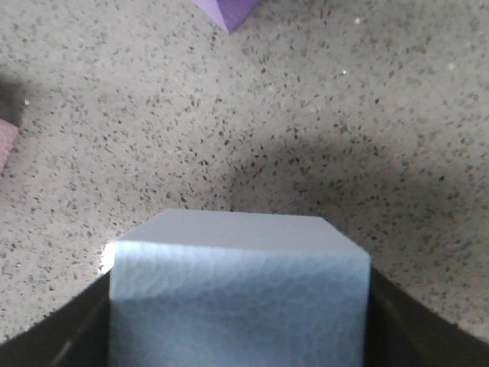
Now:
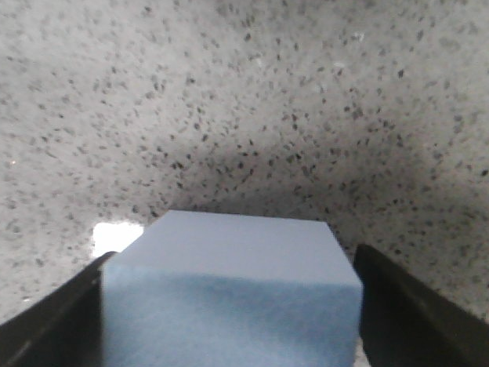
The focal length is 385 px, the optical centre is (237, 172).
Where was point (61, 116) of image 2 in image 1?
[119, 122]
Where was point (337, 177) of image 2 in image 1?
[327, 177]
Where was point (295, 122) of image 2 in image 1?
[295, 134]
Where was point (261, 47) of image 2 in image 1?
[273, 78]
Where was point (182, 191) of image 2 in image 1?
[206, 183]
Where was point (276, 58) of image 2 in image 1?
[283, 86]
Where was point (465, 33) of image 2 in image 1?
[425, 74]
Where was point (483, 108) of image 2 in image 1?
[439, 129]
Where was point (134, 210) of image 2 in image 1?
[167, 196]
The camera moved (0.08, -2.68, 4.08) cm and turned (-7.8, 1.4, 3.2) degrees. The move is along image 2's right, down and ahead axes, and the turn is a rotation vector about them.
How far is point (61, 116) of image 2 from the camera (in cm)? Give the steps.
In image 1: (119, 122)
Lens distortion: small
Without the rotation = (119, 122) rotated by (7.8, -1.4, -3.2) degrees = (101, 74)
Parallax in y = 74 - 116 = -42 px
Pixels from centre = 74 - 172 = -98 px
Depth = (focal length * move down - pixels from centre * move ahead) / parallax = (385 * (-2.68) - (-98) * 4.08) / (-42) = (-1031.8 - (-399.84)) / (-42) = -631.96 / (-42) = 15.0 cm
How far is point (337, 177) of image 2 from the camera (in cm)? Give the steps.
In image 1: (327, 177)
Lens distortion: small
Without the rotation = (327, 177) rotated by (7.8, -1.4, -3.2) degrees = (317, 120)
Parallax in y = 120 - 177 = -57 px
Pixels from centre = 120 - 172 = -52 px
Depth = (focal length * move down - pixels from centre * move ahead) / parallax = (385 * (-2.68) - (-52) * 4.08) / (-57) = (-1031.8 - (-212.16)) / (-57) = -819.64 / (-57) = 14.4 cm
